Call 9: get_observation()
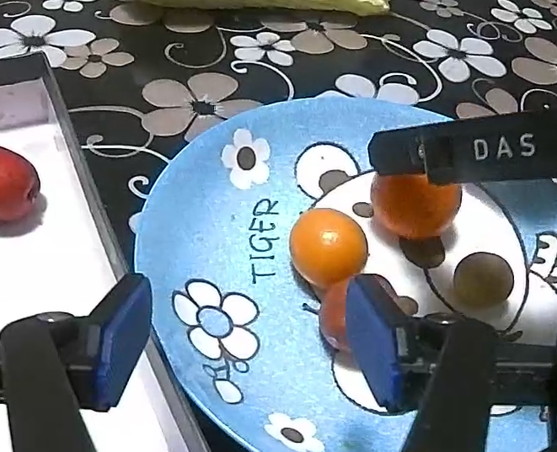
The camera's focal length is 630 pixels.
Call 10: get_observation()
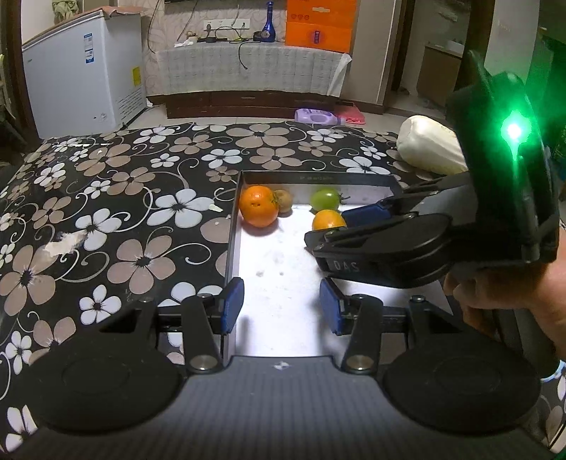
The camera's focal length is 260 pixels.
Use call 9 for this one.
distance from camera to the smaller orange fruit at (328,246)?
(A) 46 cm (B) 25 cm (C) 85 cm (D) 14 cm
(B) 25 cm
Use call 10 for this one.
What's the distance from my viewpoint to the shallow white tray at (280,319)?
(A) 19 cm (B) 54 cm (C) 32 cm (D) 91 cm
(A) 19 cm
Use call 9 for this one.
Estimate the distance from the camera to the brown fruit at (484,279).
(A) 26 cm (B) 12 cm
(A) 26 cm
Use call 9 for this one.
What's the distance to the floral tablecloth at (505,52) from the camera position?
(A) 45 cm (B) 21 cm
(A) 45 cm
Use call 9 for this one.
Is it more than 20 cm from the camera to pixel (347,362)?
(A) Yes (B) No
(A) Yes
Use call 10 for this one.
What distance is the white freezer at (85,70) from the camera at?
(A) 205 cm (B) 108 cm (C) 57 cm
(B) 108 cm
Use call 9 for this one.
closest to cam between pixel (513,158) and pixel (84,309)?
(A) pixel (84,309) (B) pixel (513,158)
(B) pixel (513,158)
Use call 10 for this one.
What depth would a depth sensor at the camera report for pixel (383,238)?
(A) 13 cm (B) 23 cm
(A) 13 cm
